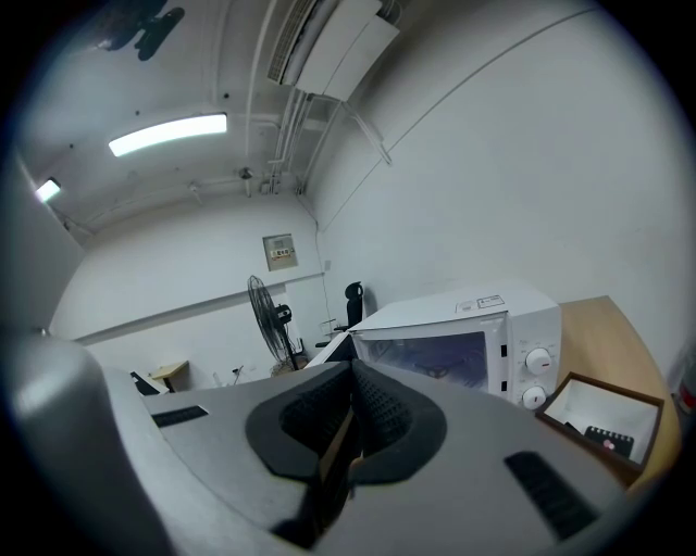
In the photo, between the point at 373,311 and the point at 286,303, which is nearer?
the point at 373,311

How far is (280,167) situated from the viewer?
222.4 centimetres

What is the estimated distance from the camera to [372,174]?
4.982 feet

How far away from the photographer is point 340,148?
1.810 meters

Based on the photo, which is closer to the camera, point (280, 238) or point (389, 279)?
point (389, 279)

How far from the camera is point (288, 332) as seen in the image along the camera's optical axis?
257.6 centimetres

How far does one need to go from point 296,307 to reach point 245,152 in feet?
8.254

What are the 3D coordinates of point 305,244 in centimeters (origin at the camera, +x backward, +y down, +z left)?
(-285.2, -61.2, 80.4)

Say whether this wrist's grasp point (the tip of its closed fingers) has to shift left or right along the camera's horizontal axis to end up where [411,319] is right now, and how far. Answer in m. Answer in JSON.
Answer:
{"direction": "right", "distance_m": 0.148}

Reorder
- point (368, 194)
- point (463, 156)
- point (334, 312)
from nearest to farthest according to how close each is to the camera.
point (463, 156), point (368, 194), point (334, 312)

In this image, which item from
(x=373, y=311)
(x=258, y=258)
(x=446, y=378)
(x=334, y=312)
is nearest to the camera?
(x=446, y=378)

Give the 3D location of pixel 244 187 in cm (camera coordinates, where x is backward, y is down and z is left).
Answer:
(-237.4, -160.8, 185.1)

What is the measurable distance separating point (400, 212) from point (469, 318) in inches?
51.90

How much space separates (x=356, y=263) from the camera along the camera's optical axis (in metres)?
2.140

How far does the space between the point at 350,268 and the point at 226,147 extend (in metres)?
2.481

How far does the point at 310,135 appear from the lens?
75.65 inches

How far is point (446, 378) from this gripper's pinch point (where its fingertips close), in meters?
0.472

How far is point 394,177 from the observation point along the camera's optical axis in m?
1.316

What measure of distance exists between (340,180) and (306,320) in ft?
7.326

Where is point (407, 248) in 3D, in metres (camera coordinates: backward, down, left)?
(-1.405, -0.275, -0.505)

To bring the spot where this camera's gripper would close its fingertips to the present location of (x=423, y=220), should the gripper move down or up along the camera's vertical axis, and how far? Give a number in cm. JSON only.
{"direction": "up", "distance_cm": 51.2}

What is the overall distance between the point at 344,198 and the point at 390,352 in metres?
1.983

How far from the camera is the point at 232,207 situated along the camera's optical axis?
2360 millimetres

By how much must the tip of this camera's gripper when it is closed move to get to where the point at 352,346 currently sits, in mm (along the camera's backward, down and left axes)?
(-338, 138, -15)

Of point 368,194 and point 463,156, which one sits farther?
point 368,194

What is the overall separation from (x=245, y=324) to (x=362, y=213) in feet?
7.927

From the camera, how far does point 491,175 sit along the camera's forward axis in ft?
2.294
